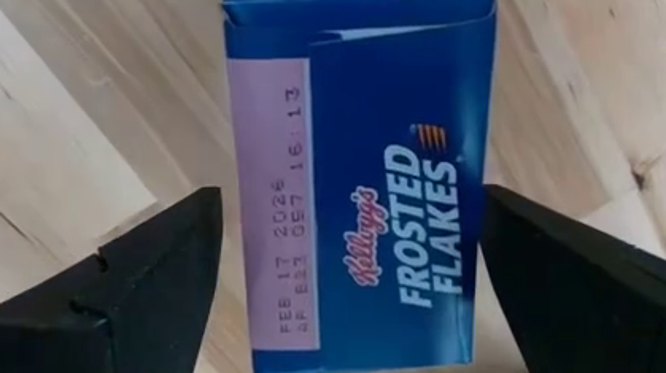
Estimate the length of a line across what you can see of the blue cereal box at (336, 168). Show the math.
Physical span ≈ 4.3 cm
Endpoints: (238, 176), (484, 157)
Span in the image = √((484 − 238)² + (176 − 157)²) = 247 px
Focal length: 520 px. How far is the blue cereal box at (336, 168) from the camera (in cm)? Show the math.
Depth = focal length × physical span ÷ span in the image = 520 × 4.3 ÷ 247 = 9.1 cm
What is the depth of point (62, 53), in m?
0.195
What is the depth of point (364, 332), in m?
0.097
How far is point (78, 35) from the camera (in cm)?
19.3
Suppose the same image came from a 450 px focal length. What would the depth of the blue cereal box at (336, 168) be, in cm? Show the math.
Depth = focal length × physical span ÷ span in the image = 450 × 4.3 ÷ 247 = 7.8 cm
